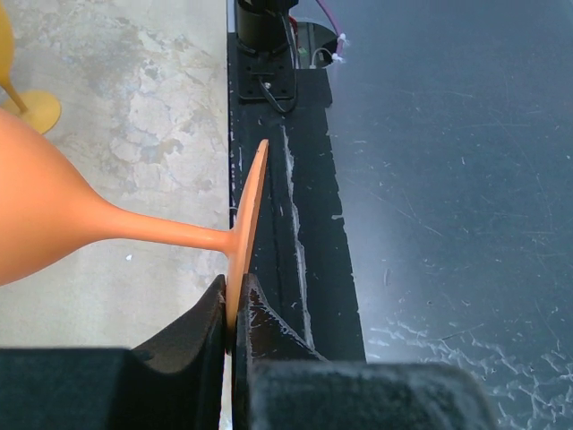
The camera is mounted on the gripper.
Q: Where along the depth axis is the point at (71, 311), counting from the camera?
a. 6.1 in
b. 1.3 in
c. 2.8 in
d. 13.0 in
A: d
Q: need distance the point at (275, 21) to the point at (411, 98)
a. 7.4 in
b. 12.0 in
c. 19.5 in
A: a
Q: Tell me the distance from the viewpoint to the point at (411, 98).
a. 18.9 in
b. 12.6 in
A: a
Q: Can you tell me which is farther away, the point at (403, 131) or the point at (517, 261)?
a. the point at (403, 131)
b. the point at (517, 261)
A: a
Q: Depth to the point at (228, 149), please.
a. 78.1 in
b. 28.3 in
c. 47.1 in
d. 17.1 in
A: d
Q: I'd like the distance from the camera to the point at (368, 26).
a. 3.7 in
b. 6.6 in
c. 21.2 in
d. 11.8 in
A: c
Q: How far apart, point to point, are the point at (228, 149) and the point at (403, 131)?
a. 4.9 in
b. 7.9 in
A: b
